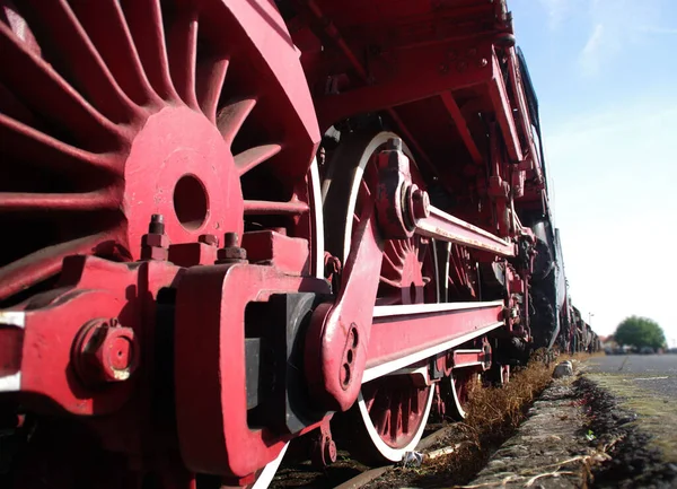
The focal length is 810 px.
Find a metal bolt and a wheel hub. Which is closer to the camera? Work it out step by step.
Metal bolt: at (105, 352), depth ≈ 178.2 cm
Wheel hub: at (181, 178), depth ≈ 222.4 cm
Depths: 178.2 < 222.4
Closer to the camera: metal bolt
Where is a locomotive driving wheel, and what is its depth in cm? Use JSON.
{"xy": [399, 284], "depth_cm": 391.6}
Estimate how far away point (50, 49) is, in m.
2.106
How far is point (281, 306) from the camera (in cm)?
200.4
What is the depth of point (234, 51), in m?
2.464
